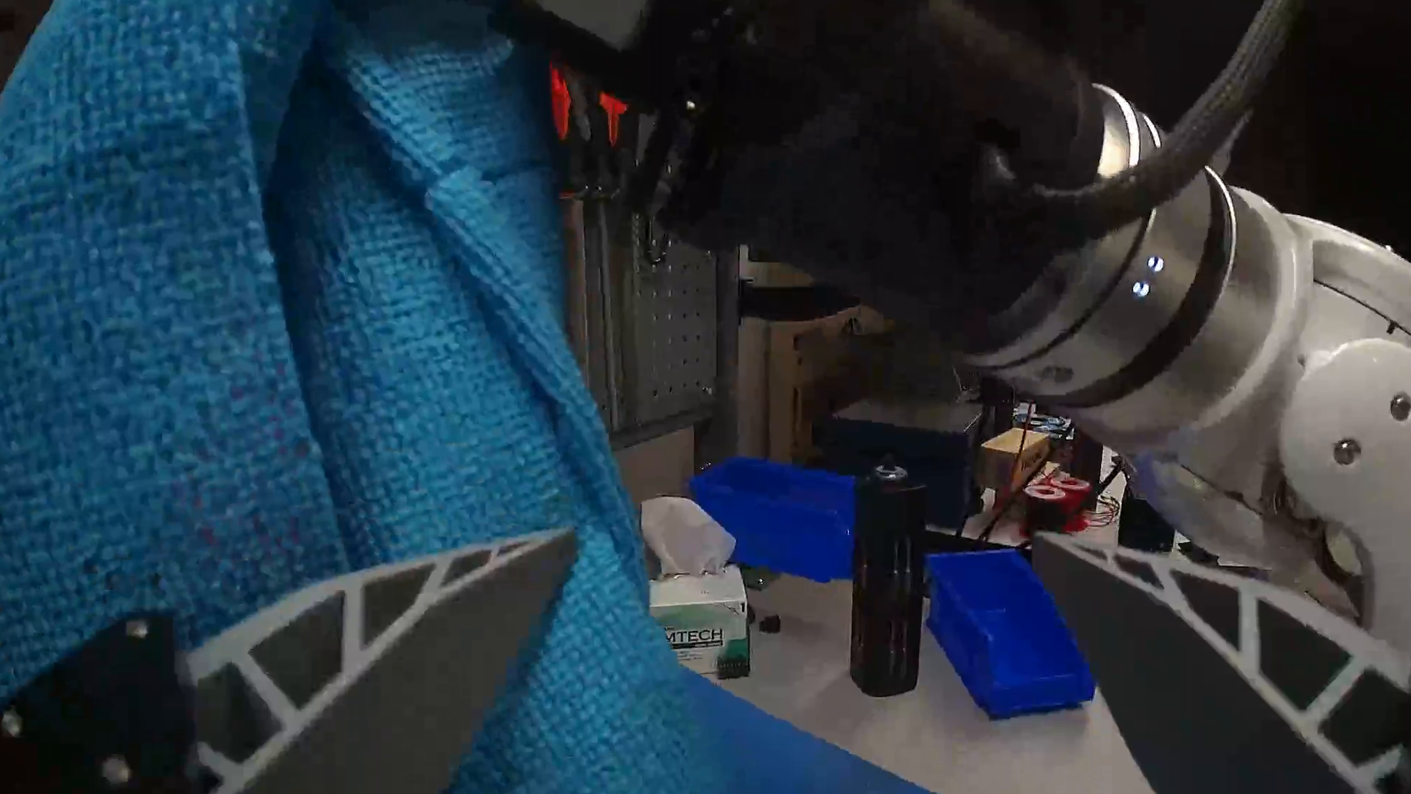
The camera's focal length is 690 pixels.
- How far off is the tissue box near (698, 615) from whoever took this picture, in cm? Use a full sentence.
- From where the picture was taken, the tissue box near (698, 615) is about 63.2 cm away.
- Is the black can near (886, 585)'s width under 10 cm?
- Yes.
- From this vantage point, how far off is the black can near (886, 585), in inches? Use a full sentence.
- From the lens, the black can near (886, 585) is about 23.6 in away.
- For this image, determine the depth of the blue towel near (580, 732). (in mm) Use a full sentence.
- The blue towel near (580, 732) appears at a camera distance of 107 mm.
